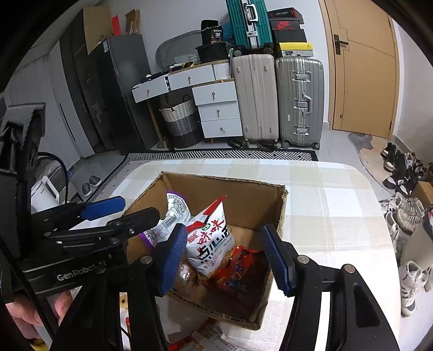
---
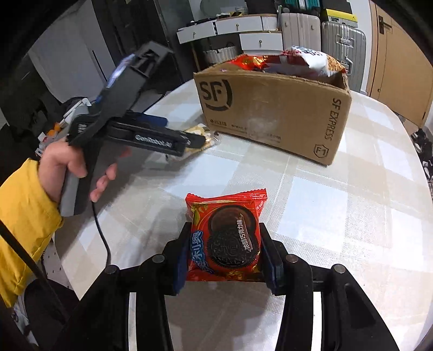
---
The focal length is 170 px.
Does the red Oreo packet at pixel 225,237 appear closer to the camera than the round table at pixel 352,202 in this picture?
yes
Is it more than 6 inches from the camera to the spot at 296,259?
no
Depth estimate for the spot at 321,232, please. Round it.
approximately 5 inches
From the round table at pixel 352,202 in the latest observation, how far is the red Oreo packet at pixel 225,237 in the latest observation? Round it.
approximately 6 inches
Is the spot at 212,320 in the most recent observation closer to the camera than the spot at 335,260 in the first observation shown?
yes
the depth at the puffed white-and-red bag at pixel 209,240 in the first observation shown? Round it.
approximately 7 inches
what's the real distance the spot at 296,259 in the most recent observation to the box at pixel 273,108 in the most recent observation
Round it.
approximately 6 inches
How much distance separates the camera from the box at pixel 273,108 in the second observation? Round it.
approximately 6 inches
